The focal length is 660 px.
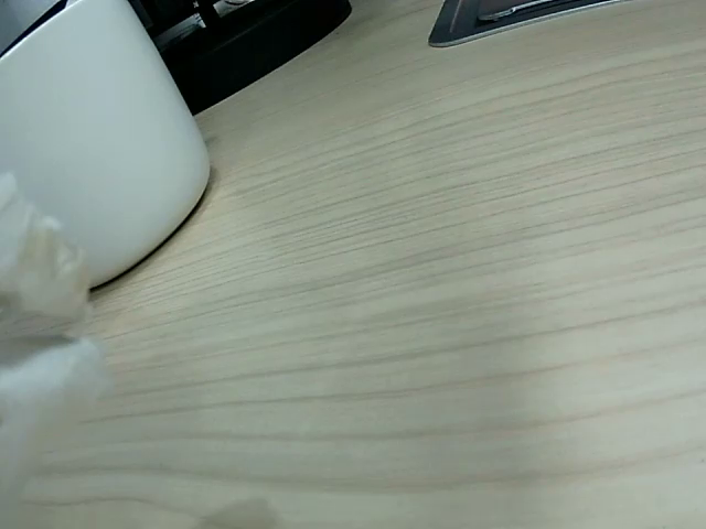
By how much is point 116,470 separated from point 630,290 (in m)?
0.103

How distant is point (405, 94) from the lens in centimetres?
20.6

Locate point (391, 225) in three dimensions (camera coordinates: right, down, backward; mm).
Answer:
(2, -12, -144)

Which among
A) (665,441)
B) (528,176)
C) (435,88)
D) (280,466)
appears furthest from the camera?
(435,88)

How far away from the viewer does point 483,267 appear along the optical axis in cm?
11.7

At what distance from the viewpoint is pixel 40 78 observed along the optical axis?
0.145m

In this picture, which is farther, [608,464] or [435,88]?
[435,88]

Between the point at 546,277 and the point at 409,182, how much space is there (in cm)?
5.7

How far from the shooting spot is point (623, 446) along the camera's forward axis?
7.5 cm

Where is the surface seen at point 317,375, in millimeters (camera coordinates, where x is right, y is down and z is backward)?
(-12, 17, -115)

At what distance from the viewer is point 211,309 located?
15.2cm

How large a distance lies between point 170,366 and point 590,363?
9.3 centimetres

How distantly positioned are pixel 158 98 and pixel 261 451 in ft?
0.419

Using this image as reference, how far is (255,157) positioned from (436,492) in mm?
166

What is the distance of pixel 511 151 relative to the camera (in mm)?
146

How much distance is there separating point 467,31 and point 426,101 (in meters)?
0.057

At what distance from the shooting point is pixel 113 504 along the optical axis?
0.110 metres

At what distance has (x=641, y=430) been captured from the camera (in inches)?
2.98

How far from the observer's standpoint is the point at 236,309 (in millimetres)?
146

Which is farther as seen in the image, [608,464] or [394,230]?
[394,230]

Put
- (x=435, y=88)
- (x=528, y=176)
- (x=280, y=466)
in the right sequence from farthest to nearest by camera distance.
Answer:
(x=435, y=88)
(x=528, y=176)
(x=280, y=466)

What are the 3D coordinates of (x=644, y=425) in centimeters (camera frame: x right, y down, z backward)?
(3.3, 1.9, -7.6)

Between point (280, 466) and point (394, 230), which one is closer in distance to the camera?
point (280, 466)
